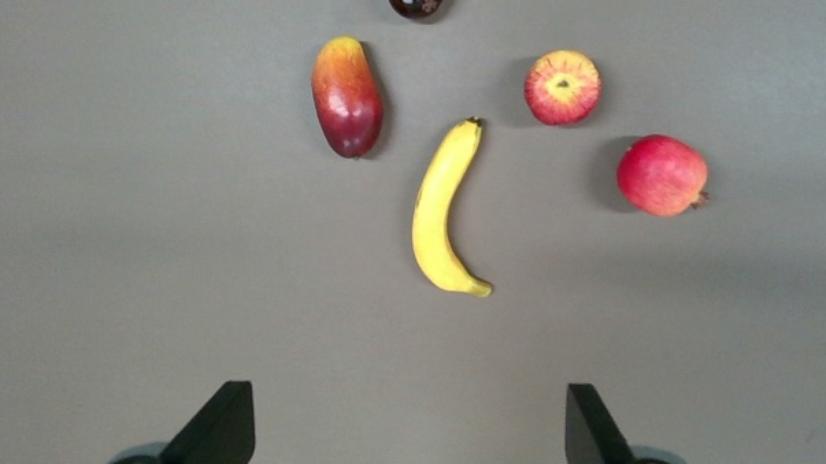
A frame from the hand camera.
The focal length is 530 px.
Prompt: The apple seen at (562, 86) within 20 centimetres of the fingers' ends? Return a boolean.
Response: false

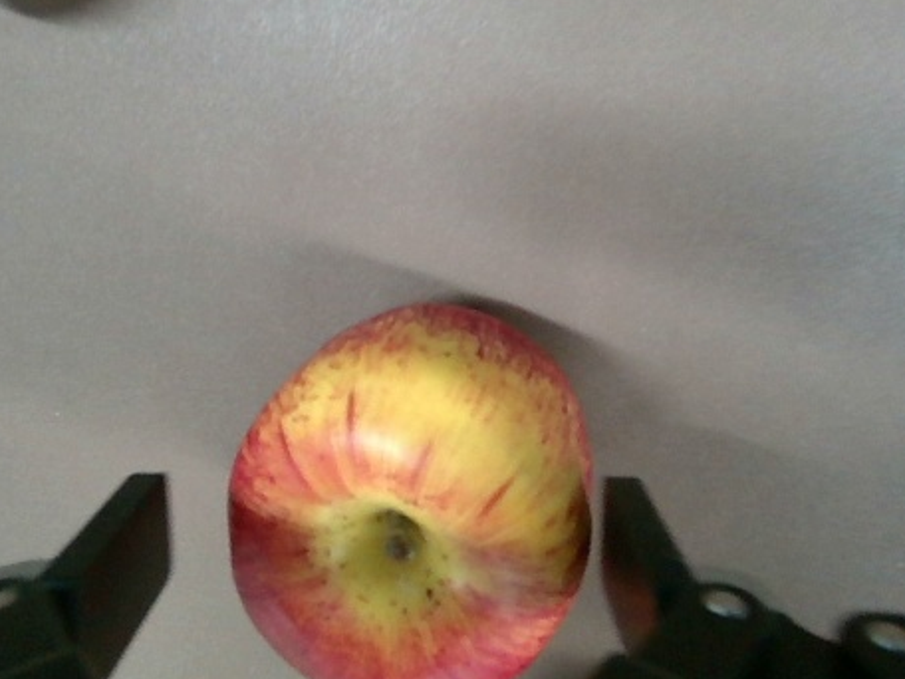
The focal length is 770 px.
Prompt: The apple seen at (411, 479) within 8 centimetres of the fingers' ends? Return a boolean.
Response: true

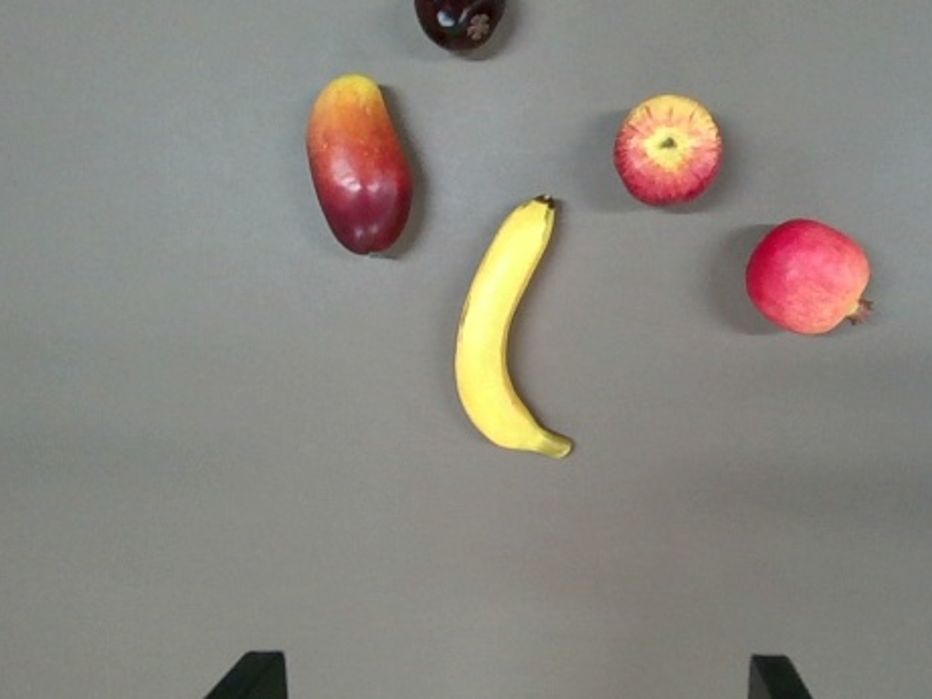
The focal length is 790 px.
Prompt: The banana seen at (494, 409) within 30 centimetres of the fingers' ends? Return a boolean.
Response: false

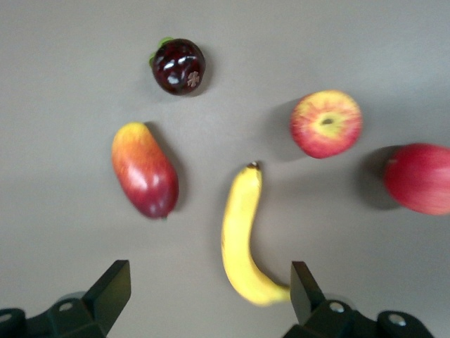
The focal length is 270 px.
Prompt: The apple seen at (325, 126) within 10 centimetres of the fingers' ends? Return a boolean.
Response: false

